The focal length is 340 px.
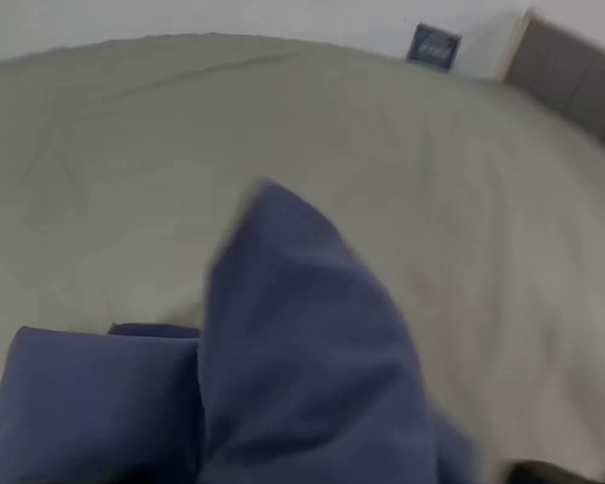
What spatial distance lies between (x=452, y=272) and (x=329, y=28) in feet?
3.155

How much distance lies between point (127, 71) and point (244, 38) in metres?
0.442

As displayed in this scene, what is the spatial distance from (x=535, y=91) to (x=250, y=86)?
3.099ft

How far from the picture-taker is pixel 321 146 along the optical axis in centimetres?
37.8

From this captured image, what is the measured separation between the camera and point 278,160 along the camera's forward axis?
1.094ft

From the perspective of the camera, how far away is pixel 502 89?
1017mm

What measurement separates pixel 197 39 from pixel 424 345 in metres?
0.798

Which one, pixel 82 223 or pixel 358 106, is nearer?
pixel 82 223

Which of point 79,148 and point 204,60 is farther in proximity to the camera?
point 204,60

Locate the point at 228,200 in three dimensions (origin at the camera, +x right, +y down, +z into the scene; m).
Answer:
(-0.059, -0.034, 0.273)

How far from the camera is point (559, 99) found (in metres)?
0.799

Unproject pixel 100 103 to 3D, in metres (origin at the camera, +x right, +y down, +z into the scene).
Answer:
(-0.243, -0.176, 0.358)

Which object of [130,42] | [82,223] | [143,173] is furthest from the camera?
[130,42]

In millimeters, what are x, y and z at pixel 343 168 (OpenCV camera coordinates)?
(41, -78, 354)

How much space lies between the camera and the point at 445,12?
0.947 meters

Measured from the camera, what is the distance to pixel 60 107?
341mm

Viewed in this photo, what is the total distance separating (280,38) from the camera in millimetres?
925

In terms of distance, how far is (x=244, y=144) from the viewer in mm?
341

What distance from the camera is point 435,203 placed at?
35.9cm

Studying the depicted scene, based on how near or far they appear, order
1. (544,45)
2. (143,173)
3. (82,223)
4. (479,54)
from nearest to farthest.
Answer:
(82,223)
(143,173)
(544,45)
(479,54)

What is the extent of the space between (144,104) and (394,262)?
33.3cm

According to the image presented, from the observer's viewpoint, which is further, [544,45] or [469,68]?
[469,68]

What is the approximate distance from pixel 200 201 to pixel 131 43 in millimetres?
599
